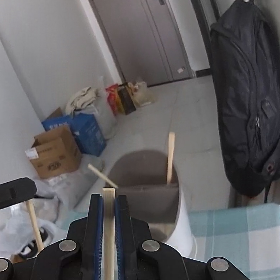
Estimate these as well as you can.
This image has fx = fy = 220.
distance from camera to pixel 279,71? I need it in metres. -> 0.368 meters
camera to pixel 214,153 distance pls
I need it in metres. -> 1.173 meters
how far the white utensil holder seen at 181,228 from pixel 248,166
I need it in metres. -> 0.299 meters
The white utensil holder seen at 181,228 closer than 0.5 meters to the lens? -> yes
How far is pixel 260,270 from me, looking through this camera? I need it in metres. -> 0.246 meters
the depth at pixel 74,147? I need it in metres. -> 1.248 meters
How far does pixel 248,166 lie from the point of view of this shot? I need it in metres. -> 0.470 meters
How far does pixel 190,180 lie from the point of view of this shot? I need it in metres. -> 1.067 meters
